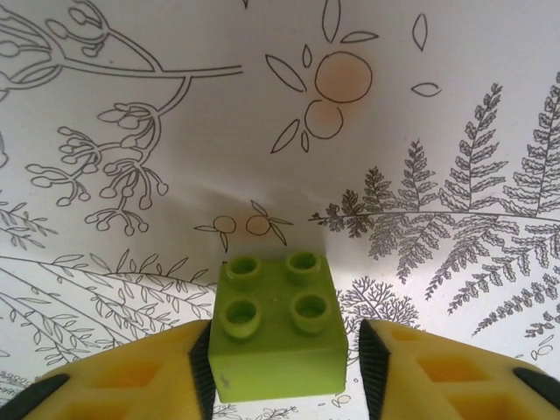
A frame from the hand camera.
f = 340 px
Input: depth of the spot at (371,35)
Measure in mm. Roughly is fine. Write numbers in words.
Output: Seventy-one millimetres
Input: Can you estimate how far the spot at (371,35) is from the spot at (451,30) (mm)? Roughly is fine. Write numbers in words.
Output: Seventeen millimetres
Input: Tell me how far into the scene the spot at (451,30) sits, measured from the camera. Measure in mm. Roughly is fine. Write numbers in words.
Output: Seventy-one millimetres
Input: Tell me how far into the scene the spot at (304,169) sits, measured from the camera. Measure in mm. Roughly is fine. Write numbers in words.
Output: Eighty-six millimetres
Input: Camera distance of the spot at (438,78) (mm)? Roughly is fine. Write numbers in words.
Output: Seventy-seven millimetres
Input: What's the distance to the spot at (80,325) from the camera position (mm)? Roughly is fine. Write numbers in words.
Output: One hundred eleven millimetres
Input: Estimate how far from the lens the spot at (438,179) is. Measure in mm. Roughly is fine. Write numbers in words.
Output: Ninety millimetres
